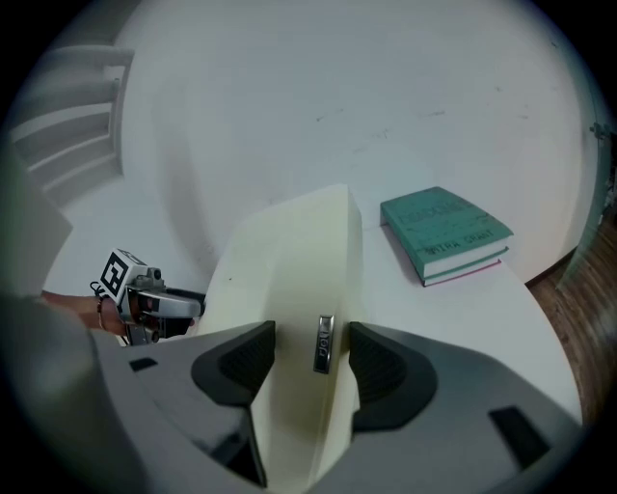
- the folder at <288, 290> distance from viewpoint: 0.112 metres
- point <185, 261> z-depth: 0.687 metres
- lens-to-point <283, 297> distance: 0.110 metres
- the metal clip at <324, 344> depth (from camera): 0.080 metres
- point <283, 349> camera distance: 0.092 metres
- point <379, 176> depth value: 0.328 metres
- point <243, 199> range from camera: 0.428 metres
